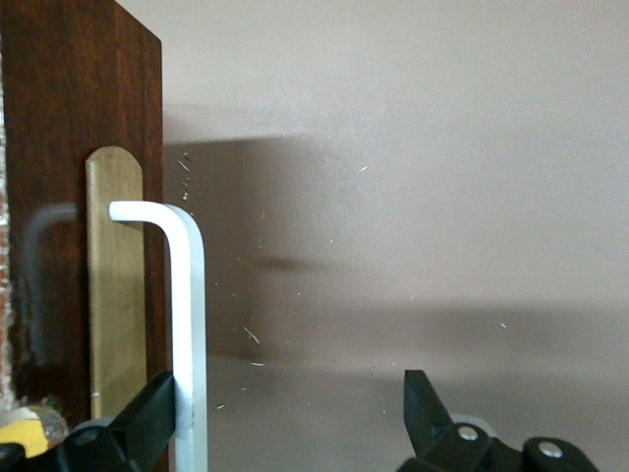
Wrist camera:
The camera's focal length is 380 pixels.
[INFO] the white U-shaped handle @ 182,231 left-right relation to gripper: Left
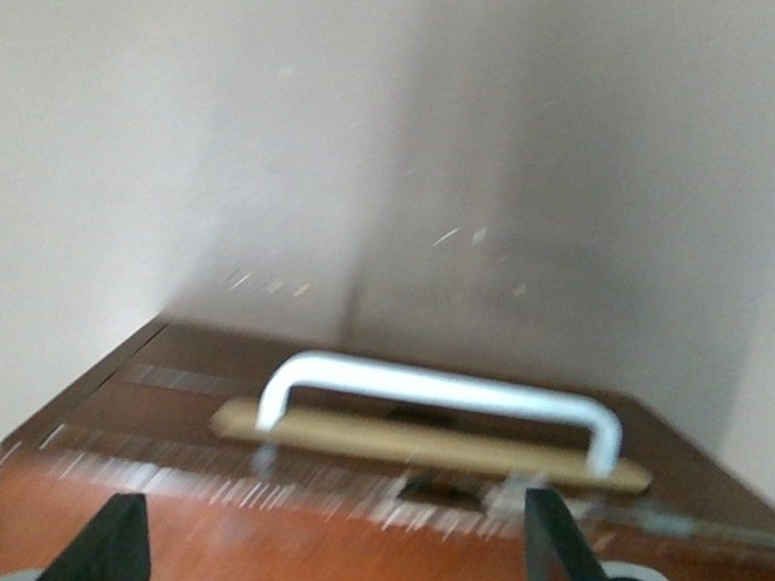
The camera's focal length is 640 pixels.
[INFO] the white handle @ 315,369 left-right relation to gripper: Left
